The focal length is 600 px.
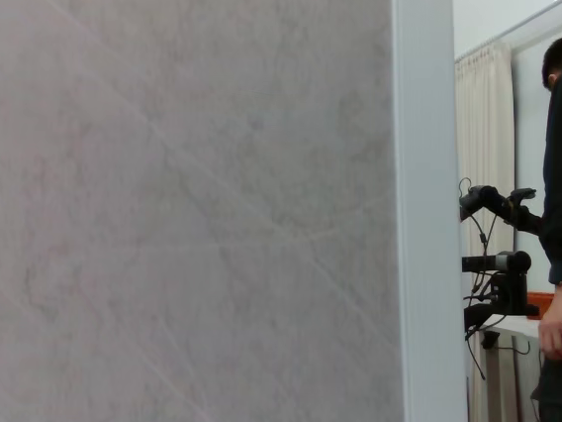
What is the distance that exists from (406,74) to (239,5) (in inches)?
6.37

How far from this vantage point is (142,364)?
49.3 cm

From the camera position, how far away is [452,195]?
0.548 meters

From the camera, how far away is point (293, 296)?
20.51 inches

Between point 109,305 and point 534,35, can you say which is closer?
point 109,305

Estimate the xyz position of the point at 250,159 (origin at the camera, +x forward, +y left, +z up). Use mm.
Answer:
(521, 26, 45)

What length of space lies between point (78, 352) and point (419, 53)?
39.1 cm

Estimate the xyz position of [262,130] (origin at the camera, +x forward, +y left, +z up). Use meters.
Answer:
(0.525, 0.016, 0.071)

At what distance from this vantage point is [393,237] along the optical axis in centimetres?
54.3

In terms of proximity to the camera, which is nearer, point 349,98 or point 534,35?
point 349,98

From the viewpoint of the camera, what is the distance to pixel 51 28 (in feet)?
1.631

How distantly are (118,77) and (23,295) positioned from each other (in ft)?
0.633

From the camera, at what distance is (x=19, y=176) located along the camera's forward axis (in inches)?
19.04

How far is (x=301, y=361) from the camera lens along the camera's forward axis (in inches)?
20.43

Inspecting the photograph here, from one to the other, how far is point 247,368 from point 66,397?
5.72 inches

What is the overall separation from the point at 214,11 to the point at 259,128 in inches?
4.30

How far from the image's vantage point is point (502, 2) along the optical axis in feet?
9.609

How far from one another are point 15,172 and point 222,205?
16.7 cm

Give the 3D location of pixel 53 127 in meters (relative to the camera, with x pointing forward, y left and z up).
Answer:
(0.492, 0.186, 0.068)

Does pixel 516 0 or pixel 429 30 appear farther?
pixel 516 0

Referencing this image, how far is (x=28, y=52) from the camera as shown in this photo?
0.492m
